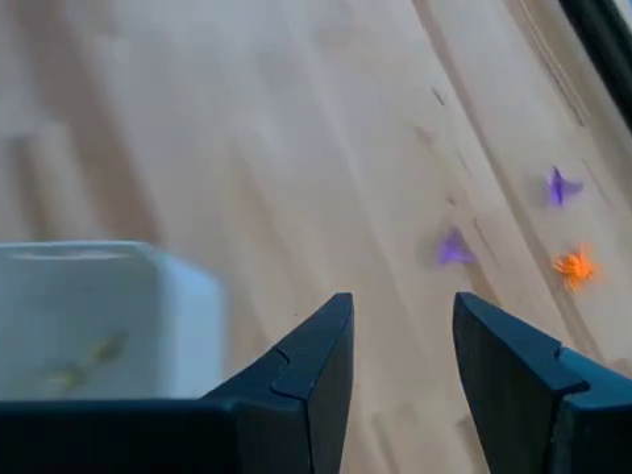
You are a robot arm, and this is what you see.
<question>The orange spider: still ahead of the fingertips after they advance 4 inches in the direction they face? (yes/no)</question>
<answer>Yes.</answer>
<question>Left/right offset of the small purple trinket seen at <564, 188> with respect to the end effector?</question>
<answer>The TCP must translate sideways to align with the small purple trinket seen at <564, 188>, by 4.6 inches to the right.</answer>
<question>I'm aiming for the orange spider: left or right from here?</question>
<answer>In the photo, the orange spider is found to the right of the gripper.</answer>
